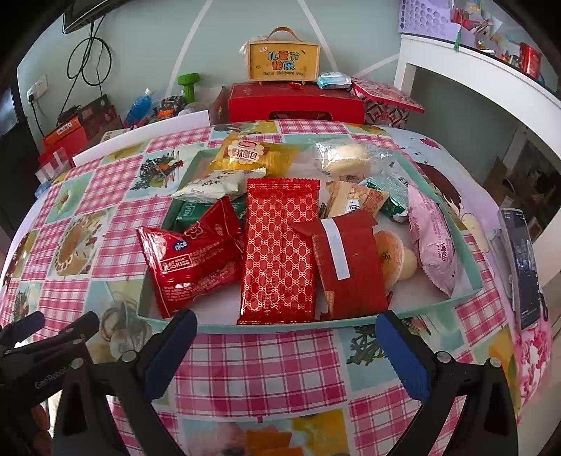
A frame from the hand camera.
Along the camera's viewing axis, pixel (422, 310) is 13.3 centimetres out.
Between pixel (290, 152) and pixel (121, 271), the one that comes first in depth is pixel (121, 271).
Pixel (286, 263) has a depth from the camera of 15.1 centimetres.
